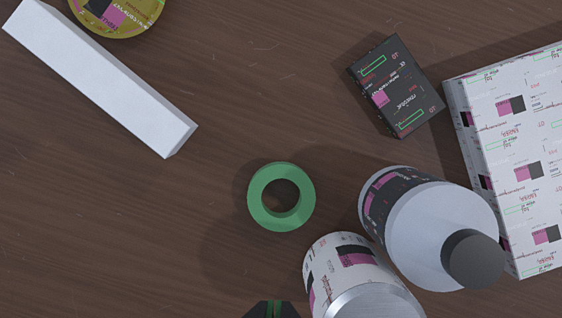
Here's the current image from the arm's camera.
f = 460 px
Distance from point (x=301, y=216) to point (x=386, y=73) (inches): 5
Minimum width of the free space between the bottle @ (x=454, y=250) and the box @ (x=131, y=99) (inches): 6
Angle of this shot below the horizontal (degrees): 83
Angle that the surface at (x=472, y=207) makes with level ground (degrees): 53
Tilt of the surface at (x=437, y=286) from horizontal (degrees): 53
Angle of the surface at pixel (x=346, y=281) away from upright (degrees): 0
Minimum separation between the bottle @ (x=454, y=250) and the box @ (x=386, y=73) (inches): 1
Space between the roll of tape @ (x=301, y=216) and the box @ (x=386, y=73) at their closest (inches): 3
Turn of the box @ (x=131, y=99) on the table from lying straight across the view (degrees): 40
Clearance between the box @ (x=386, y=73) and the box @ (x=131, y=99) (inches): 5
